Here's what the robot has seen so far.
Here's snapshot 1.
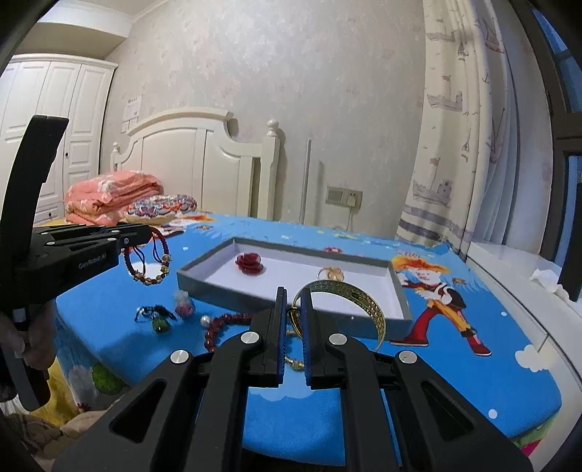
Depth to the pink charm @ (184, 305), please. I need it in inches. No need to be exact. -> 9
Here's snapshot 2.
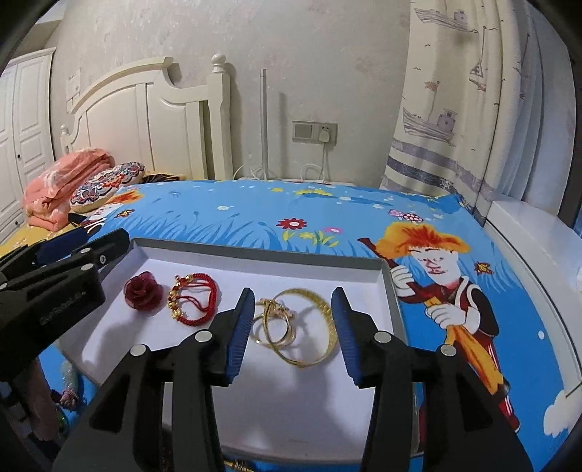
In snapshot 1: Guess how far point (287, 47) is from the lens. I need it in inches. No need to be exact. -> 36
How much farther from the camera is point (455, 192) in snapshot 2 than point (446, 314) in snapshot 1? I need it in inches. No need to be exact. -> 7
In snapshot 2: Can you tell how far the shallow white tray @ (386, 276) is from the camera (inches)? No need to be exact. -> 8
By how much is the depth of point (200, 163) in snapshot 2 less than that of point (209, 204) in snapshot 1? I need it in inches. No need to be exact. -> 13
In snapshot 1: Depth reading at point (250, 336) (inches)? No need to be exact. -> 3
